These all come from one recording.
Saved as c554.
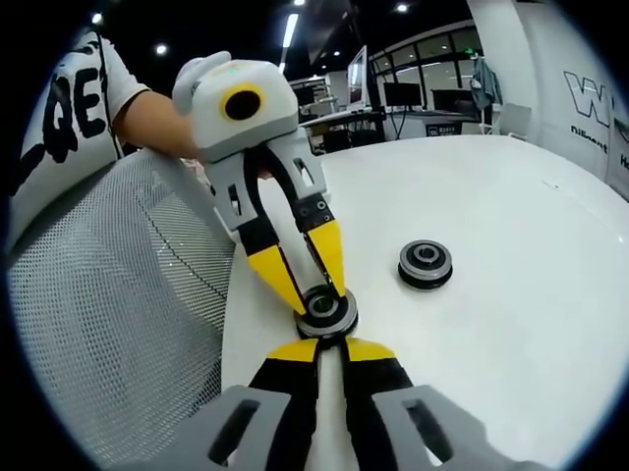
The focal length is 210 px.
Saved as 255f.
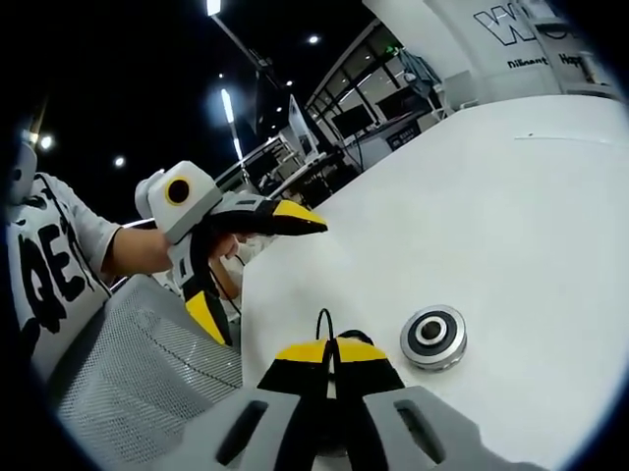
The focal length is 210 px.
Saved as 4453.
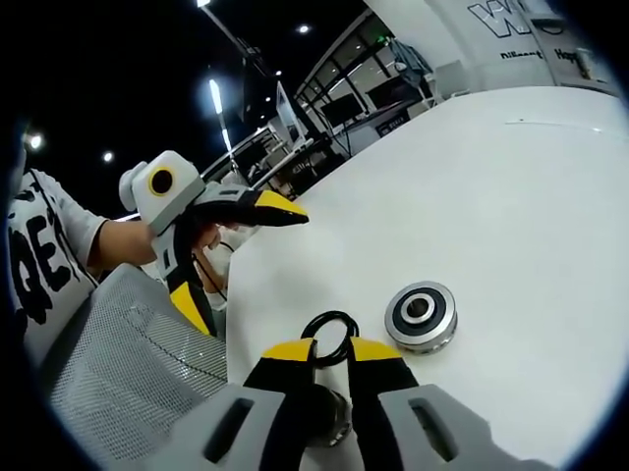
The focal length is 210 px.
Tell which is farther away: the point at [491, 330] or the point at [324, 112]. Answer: the point at [324, 112]
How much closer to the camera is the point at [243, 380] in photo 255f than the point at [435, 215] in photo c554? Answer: 3.9 cm
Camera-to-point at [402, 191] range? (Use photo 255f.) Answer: 34.6 cm
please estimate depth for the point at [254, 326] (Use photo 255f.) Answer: 26.6 cm
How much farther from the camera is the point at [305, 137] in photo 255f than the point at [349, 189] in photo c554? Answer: 36.0 cm
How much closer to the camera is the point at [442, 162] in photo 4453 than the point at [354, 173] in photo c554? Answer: 12.8 cm
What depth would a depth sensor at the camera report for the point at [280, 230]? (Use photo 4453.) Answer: 43.8 cm
